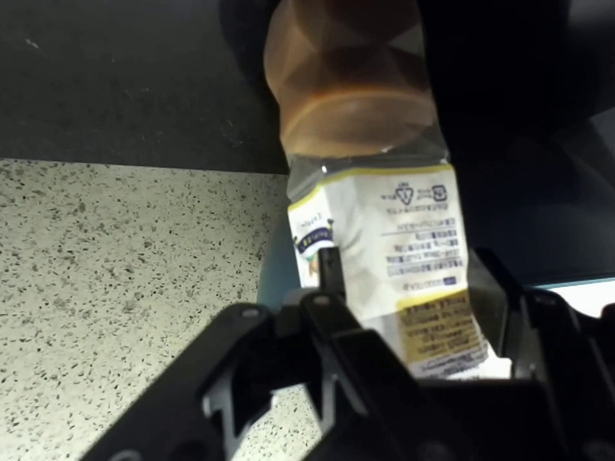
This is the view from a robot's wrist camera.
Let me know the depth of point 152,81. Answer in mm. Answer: Maybe 242 millimetres.
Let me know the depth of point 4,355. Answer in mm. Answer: Maybe 350 millimetres.
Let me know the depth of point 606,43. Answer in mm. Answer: Maybe 257 millimetres.
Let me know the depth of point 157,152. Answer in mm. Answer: Maybe 337 millimetres.
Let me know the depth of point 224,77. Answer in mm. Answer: Maybe 246 millimetres.
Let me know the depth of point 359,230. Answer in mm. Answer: Maybe 156 millimetres.
